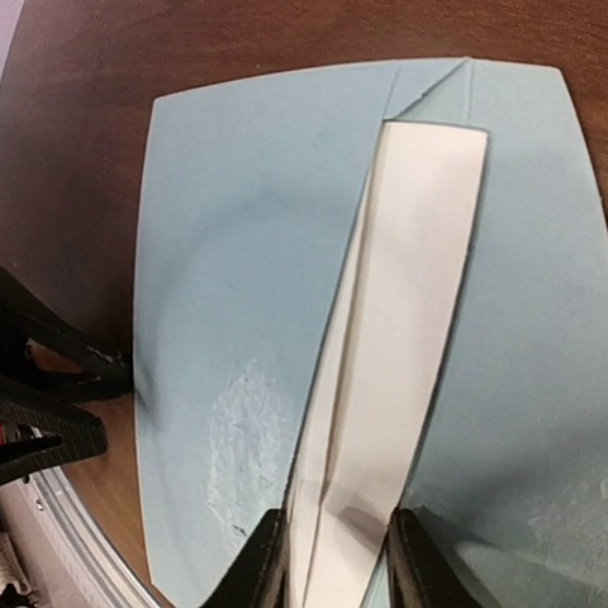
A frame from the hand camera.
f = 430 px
Q1. After rotating the image 360 degrees, is the letter on the right or left of the pale teal envelope?
1. left 2. right
A1. 2

Q2. After a horizontal mirror of the image, is the letter found to the left or right of the pale teal envelope?
1. left 2. right
A2. 1

